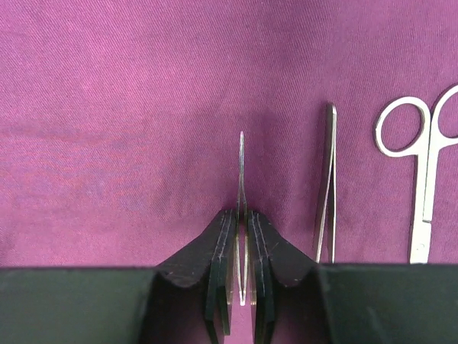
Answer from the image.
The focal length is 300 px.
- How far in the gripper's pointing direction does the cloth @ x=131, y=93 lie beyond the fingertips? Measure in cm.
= 1.9
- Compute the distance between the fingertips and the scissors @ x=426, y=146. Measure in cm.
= 9.6
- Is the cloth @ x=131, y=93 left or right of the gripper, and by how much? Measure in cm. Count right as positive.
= -4.1
